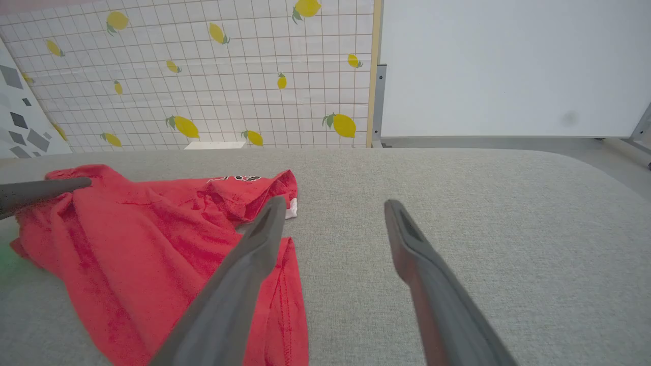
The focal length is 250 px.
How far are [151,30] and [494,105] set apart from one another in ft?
3.97

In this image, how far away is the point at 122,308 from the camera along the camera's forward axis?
16.2 centimetres

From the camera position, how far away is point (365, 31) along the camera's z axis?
27.86 inches

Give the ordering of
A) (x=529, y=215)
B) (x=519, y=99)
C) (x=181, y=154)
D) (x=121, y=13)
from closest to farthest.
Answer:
(x=529, y=215), (x=181, y=154), (x=121, y=13), (x=519, y=99)

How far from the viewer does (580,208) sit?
0.836 ft

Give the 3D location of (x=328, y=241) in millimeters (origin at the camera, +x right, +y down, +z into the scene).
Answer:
(3, 52, 225)

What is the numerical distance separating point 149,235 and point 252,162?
0.596 ft

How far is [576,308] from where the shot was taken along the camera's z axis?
166mm

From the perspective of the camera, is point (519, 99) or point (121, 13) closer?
point (121, 13)

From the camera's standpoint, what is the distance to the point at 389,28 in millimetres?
833

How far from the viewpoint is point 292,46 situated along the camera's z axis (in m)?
0.74

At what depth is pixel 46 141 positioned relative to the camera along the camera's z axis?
999 millimetres

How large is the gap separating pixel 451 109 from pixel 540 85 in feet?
1.04

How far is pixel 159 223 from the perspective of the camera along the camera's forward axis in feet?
0.70

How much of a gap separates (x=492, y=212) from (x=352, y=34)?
2.158 ft

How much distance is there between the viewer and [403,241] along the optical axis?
0.08 m

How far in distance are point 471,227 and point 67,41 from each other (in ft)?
4.00

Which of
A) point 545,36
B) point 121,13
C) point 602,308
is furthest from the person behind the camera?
point 545,36

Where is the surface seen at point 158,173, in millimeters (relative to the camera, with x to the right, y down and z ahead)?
(-233, -14, 347)

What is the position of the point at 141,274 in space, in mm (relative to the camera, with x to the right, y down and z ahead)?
(-127, 63, 171)

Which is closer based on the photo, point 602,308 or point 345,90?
point 602,308

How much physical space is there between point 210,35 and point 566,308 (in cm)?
93.6

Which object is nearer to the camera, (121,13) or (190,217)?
(190,217)
